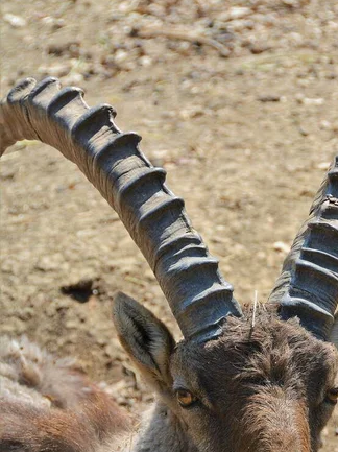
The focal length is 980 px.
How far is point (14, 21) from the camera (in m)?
16.28
